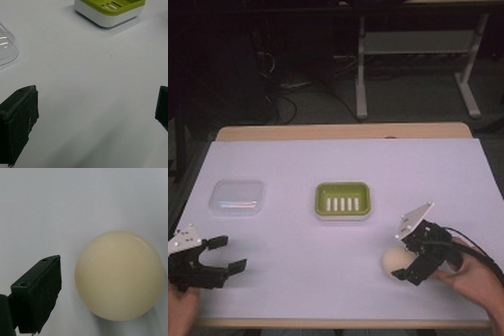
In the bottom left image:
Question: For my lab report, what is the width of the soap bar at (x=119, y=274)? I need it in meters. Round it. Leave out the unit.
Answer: 0.06

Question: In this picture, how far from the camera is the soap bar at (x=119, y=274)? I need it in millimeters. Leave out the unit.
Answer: 103

